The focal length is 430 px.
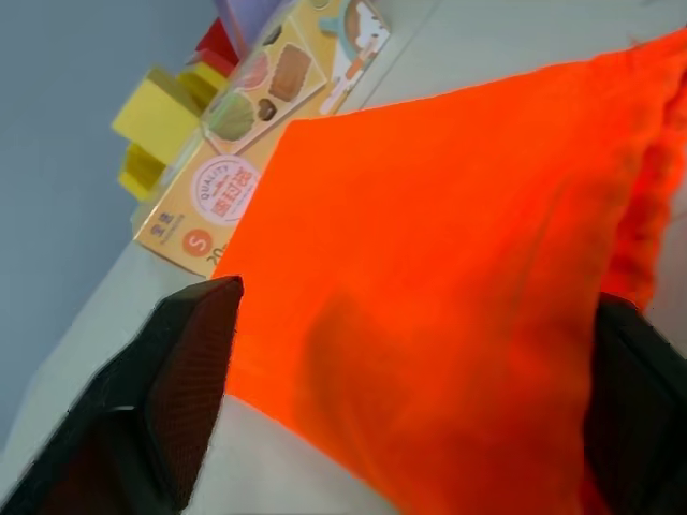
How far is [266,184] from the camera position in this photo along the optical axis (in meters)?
0.227

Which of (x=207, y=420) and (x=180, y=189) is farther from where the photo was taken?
(x=180, y=189)

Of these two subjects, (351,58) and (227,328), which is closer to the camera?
(227,328)

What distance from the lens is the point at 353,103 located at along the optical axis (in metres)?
0.273

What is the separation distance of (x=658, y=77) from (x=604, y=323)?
64 millimetres

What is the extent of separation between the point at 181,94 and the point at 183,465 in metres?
0.357

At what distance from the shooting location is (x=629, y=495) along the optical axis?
0.067 metres

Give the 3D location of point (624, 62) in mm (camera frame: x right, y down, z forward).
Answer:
(73, -51, 108)

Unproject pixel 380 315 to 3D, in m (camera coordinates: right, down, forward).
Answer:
(0.010, 0.015, 0.115)

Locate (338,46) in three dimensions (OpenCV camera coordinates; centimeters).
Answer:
(-0.3, -13.9, 27.2)

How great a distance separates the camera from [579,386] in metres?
0.074

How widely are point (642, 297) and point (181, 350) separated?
88 millimetres

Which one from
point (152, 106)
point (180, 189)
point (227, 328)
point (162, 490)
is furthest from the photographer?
point (152, 106)

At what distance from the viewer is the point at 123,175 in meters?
0.338

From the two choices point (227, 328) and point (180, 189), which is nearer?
point (227, 328)

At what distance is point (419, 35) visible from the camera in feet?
0.830

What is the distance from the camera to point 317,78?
27.4 centimetres

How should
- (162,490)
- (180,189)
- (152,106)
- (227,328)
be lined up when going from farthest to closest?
(152,106) → (180,189) → (227,328) → (162,490)

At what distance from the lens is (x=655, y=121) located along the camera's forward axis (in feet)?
0.299

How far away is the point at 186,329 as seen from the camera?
0.229 feet

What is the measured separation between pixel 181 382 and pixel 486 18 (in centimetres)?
22.3

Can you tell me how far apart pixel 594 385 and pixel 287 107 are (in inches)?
9.70
